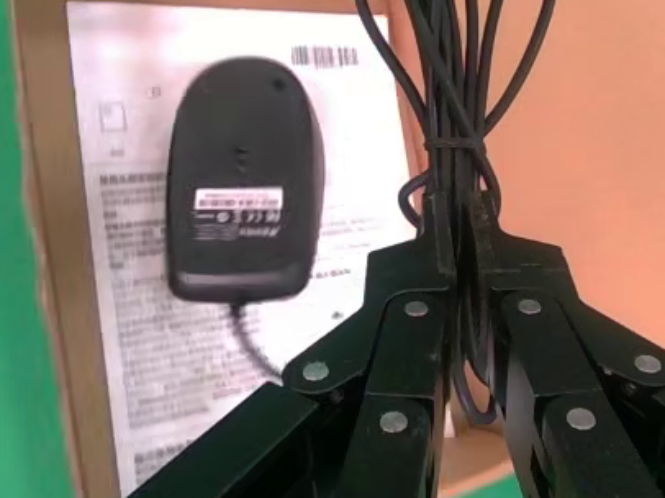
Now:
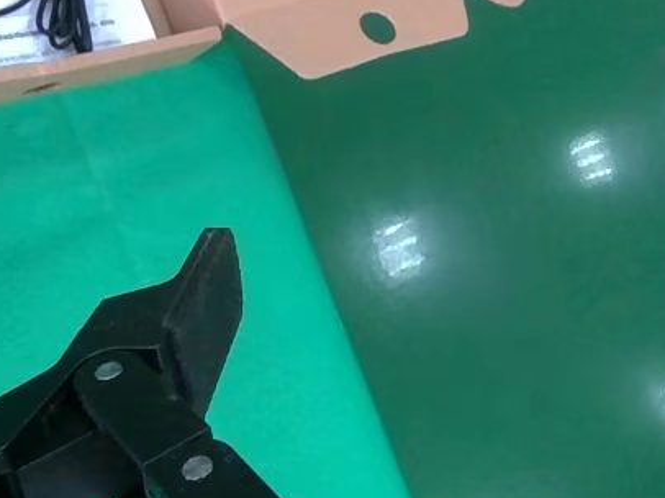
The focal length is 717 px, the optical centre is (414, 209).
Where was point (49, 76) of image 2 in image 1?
out of view
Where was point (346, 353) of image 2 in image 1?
out of view
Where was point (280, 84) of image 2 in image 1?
hidden
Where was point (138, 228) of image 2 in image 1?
out of view
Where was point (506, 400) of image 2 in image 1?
out of view
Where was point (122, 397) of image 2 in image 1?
on the gripper
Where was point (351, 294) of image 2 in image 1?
out of view
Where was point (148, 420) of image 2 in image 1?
on the gripper
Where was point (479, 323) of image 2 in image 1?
out of view
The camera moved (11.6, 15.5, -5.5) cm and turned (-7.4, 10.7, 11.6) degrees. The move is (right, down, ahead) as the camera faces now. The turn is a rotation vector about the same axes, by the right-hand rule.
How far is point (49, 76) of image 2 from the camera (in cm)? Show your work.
In image 1: out of view, so can't triangulate
Depth by eye ≈ 33.4 cm
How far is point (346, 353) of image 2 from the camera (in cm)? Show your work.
In image 1: out of view, so can't triangulate
Depth by eye ≈ 44.9 cm
